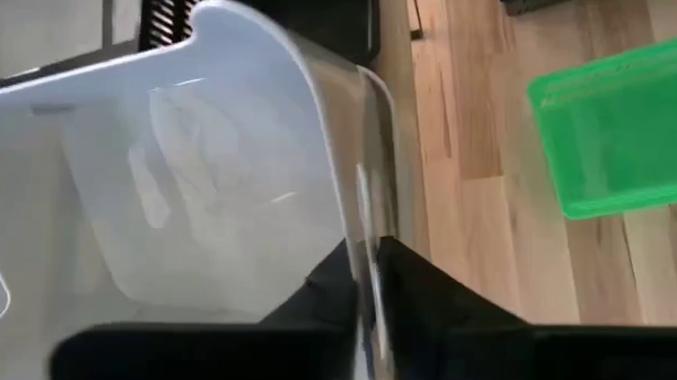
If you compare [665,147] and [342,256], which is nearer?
[342,256]

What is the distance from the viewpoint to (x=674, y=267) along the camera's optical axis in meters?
0.279

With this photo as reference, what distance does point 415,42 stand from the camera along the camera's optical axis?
1.233 feet

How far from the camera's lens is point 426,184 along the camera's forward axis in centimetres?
35.5

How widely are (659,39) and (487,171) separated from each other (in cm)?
17.8

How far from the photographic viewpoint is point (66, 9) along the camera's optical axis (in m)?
1.724

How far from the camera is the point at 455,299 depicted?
6.6cm

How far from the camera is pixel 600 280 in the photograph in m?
0.295

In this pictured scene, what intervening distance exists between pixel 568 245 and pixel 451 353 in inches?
12.24

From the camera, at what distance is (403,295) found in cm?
7.8

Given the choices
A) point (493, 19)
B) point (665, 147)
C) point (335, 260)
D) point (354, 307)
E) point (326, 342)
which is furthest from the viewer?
point (493, 19)

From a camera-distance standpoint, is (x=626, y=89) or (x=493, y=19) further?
(x=493, y=19)

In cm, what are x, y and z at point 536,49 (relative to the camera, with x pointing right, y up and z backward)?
(18.8, 13.4, -33.4)

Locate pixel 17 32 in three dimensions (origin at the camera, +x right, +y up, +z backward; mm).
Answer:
(-1642, 805, -1835)

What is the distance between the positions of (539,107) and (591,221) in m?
0.110

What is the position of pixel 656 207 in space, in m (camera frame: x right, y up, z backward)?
(0.262, -0.015, -0.288)

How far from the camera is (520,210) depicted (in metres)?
0.322

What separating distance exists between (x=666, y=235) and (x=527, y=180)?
0.111m

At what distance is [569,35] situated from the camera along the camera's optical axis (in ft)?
1.067

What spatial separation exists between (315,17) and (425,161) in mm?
179

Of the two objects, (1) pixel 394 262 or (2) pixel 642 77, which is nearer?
(1) pixel 394 262

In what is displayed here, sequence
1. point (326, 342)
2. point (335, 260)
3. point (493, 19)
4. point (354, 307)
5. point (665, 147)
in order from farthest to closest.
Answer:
point (493, 19) → point (665, 147) → point (335, 260) → point (354, 307) → point (326, 342)

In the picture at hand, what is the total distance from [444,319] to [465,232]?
0.971ft
